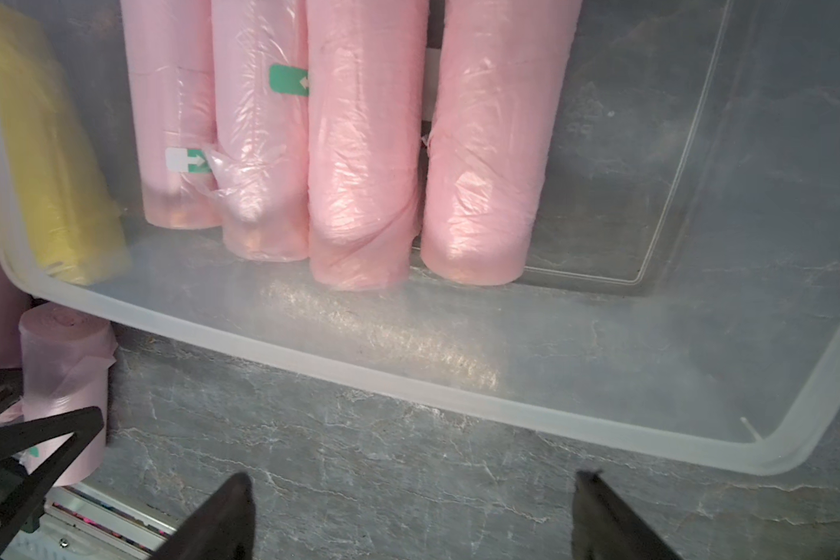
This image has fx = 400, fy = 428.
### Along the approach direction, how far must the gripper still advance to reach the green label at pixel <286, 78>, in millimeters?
About 117mm.

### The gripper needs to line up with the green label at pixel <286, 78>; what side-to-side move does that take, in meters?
Left by 0.052m.

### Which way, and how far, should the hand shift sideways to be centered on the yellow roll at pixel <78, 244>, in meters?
Left by 0.184m.

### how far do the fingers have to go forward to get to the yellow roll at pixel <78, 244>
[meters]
About 0.138m.

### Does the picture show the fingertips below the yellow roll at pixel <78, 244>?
Yes.

